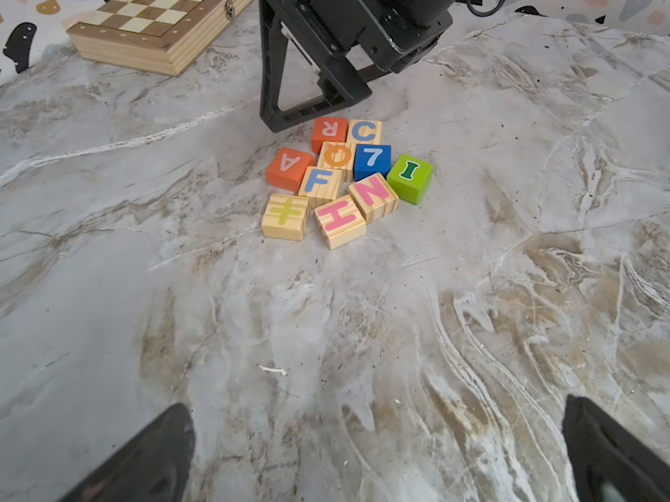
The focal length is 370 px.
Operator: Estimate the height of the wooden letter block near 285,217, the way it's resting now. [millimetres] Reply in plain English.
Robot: In this pose, the height of the wooden letter block near 285,217 is 15 millimeters.
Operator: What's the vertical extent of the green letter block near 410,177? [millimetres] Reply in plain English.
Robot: The green letter block near 410,177 rises 20 millimeters from the work surface.
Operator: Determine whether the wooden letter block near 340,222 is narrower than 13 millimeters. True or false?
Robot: False.
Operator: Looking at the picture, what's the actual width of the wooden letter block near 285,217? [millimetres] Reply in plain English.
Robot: The span of the wooden letter block near 285,217 from edge to edge is 32 millimeters.
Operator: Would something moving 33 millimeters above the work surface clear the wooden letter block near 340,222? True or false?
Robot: True.
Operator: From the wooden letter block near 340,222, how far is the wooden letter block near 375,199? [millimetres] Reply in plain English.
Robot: Straight-line distance, the wooden letter block near 340,222 to the wooden letter block near 375,199: 33 millimeters.
